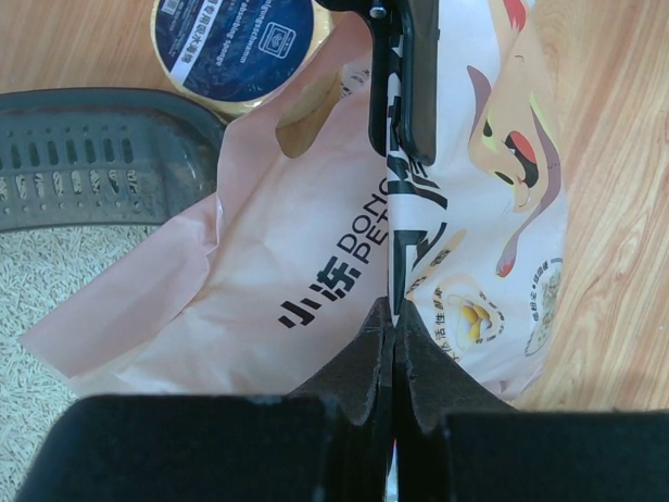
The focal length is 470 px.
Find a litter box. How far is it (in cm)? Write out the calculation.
Position in the image: (55, 157)
Edges: (58, 90), (82, 225)
Apparent span = sqrt((82 - 58)^2 + (225 - 90)^2) = 137 px
Physical span ≈ 7.4 cm
Depth = focal length * physical span / apparent span = 470 * 7.4 / 137 = 25.4 cm
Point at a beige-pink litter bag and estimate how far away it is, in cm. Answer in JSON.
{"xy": [228, 308], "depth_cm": 15.2}
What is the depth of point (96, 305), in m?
0.140
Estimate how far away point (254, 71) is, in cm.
27.1
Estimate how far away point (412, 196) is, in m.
0.119
